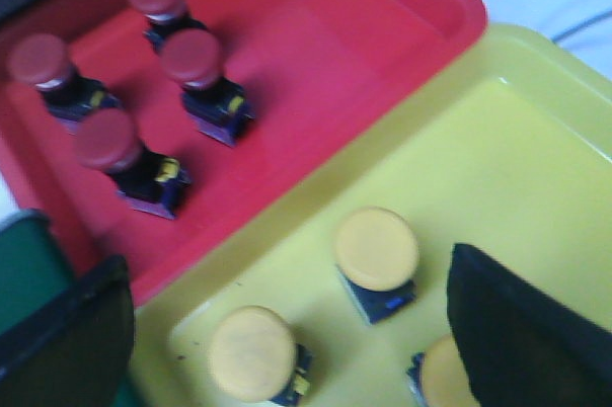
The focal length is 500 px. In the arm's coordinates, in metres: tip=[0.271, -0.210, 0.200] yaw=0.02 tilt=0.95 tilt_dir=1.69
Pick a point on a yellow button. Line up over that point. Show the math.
Yellow button: at (376, 245)
Spot straight below the gripper: (347, 400)
Offset right in the picture ≈ 0.022 m
Offset up in the picture ≈ 0.051 m
Picture right, in the arm's axes = (cos(yaw), sin(yaw)) = (cos(0.02), sin(0.02)) = (1.000, 0.020)
Picture up, in the arm's axes = (-sin(yaw), cos(yaw)) = (-0.020, 1.000)
Move = offset right × picture right + offset up × picture up = 0.022 × (1.000, 0.020) + 0.051 × (-0.020, 1.000) = (0.021, 0.051) m
Goal = tip + move = (0.271, -0.210) + (0.021, 0.051) = (0.292, -0.159) m
Distance to move = √(0.021² + 0.051²) = 0.055 m
Lined up before moving (within 0.02 m)? 0.055 ≥ 0.02, so no
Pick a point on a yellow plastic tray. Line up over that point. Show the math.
Yellow plastic tray: at (491, 159)
Spot straight below the gripper: (347, 400)
Offset right in the picture ≈ 0.101 m
Offset up in the picture ≈ 0.133 m
Picture right, in the arm's axes = (cos(yaw), sin(yaw)) = (cos(0.02), sin(0.02)) = (1.000, 0.020)
Picture up, in the arm's axes = (-sin(yaw), cos(yaw)) = (-0.020, 1.000)
Move = offset right × picture right + offset up × picture up = 0.101 × (1.000, 0.020) + 0.133 × (-0.020, 1.000) = (0.098, 0.135) m
Goal = tip + move = (0.271, -0.210) + (0.098, 0.135) = (0.369, -0.075) m
Distance to move = √(0.098² + 0.135²) = 0.167 m
Lined up before moving (within 0.02 m)? 0.167 ≥ 0.02, so no
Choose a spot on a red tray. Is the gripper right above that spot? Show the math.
Red tray: at (333, 21)
Spot straight below the gripper: (347, 400)
Offset right in the picture ≈ 0.011 m (measured in the arm's xy plane; from this camera angle, the point appears left of the landing spot)
Offset up in the picture ≈ 0.263 m
Picture right, in the arm's axes = (cos(yaw), sin(yaw)) = (cos(0.02), sin(0.02)) = (1.000, 0.020)
Picture up, in the arm's axes = (-sin(yaw), cos(yaw)) = (-0.020, 1.000)
Move = offset right × picture right + offset up × picture up = 0.011 × (1.000, 0.020) + 0.263 × (-0.020, 1.000) = (0.006, 0.263) m
Goal = tip + move = (0.271, -0.210) + (0.006, 0.263) = (0.277, 0.053) m
Distance to move = √(0.006² + 0.263²) = 0.263 m
Lined up (within 0.02 m)? 0.263 ≥ 0.02, so no
